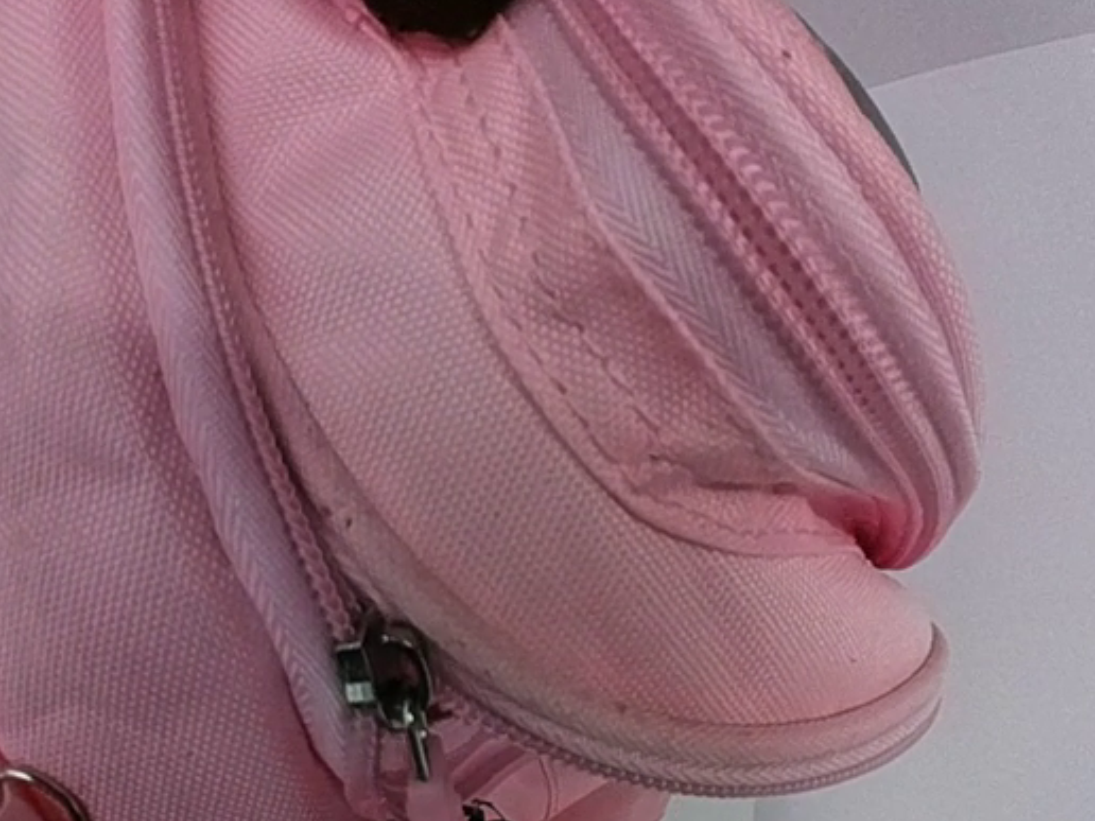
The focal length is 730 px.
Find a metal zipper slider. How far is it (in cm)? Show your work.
Location: (383, 667)
Endpoints: (351, 706), (431, 691)
Span in the image = √((431 − 351)² + (706 − 691)²) = 81 px
True span ≈ 1.1 cm
Distance = focal length × true span ÷ span in the image = 730 × 1.1 ÷ 81 = 9.9 cm
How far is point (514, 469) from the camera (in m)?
0.081
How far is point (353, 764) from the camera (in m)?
0.095
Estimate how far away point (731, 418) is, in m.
0.077
